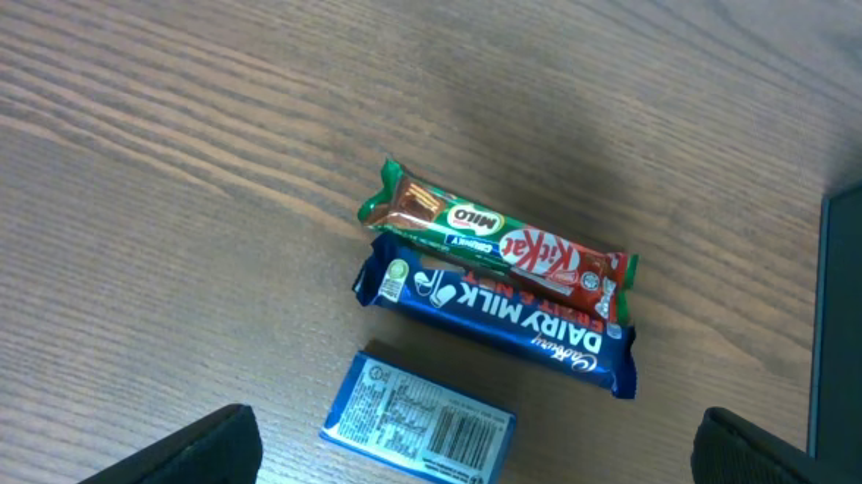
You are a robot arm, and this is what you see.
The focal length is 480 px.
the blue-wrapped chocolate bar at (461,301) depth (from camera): 8.8 inches.
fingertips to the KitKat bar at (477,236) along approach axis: 5.5 inches.
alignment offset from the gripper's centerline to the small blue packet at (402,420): 1.1 inches to the left / 2.9 inches down.
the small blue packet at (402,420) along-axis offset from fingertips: 3.1 inches.
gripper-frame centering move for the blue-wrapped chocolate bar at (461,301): 0.2 inches to the left / 1.6 inches down.
